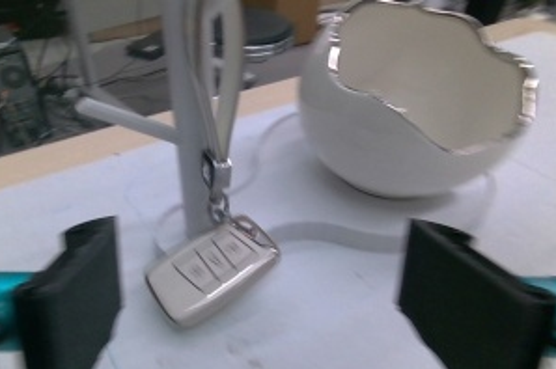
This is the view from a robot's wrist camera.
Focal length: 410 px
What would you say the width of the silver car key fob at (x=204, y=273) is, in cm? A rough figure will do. Best guess: 4 centimetres.
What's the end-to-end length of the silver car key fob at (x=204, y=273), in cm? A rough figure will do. Around 7 centimetres, longest side.
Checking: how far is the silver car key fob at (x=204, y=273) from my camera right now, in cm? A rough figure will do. Roughly 22 centimetres from the viewpoint.
